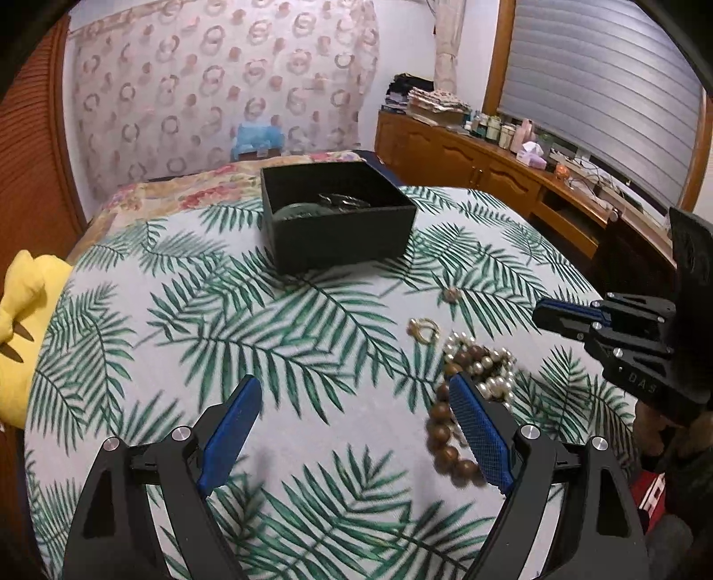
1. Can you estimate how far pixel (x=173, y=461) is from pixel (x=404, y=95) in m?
~2.298 metres
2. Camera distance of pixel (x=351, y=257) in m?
~0.247 metres
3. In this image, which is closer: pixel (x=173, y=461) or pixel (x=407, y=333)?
pixel (x=173, y=461)
